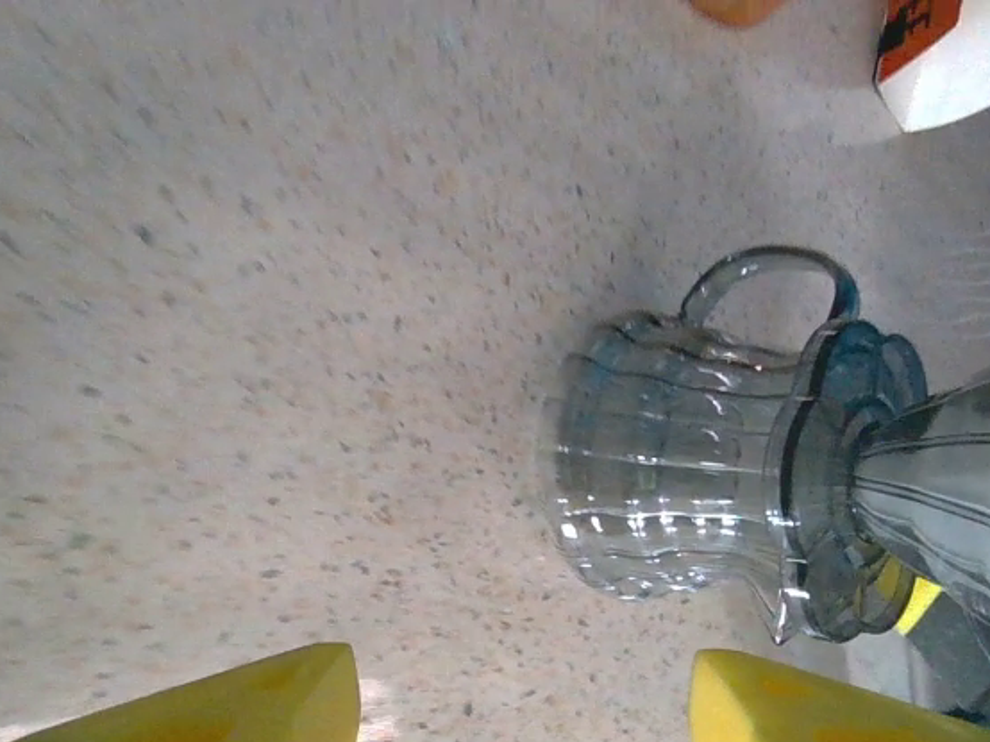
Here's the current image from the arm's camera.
Horizontal direction the carafe at pixel (692,465) must be moved in the image to align with the gripper: left.
from the camera's view, the carafe at pixel (692,465) is, relative to the ribbed dripper at pixel (987,485), on the left.
